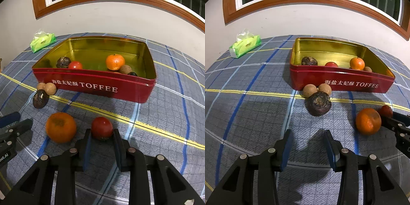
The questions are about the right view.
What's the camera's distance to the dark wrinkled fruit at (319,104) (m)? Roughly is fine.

0.14 meters

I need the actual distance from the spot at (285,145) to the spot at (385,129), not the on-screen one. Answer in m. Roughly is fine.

0.17 meters

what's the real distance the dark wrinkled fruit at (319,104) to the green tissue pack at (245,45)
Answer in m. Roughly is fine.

0.39 meters

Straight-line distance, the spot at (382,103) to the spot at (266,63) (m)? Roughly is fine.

0.31 meters

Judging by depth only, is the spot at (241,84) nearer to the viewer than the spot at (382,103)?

no

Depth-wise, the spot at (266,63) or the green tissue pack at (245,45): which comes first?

the spot at (266,63)

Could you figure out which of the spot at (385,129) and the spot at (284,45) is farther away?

the spot at (284,45)

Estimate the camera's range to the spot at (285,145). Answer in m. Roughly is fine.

0.08 meters

